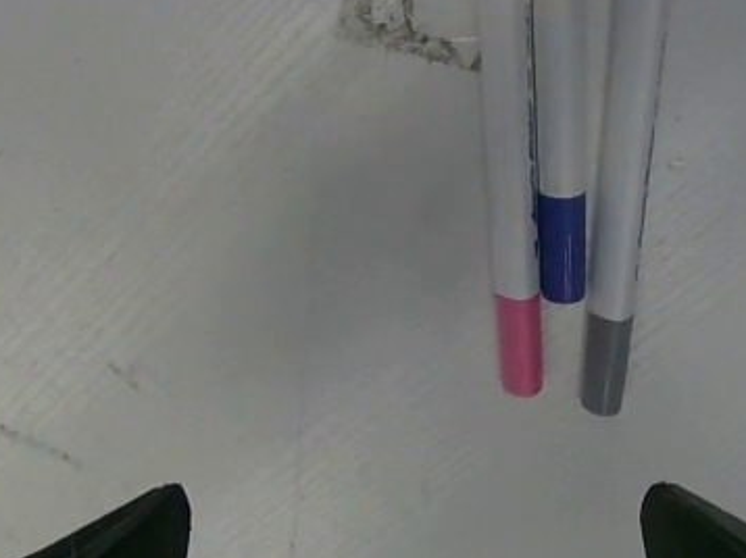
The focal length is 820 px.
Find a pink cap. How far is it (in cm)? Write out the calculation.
Location: (517, 315)
Endpoints: (518, 300), (522, 395)
Span in the image = √((522 − 518)² + (395 − 300)²) = 95 px
Real span ≈ 3.0 cm
Depth = focal length × real span / span in the image = 820 × 3.0 / 95 = 25.9 cm
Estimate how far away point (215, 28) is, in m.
0.215
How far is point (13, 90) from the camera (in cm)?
22.0
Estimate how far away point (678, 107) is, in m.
0.224
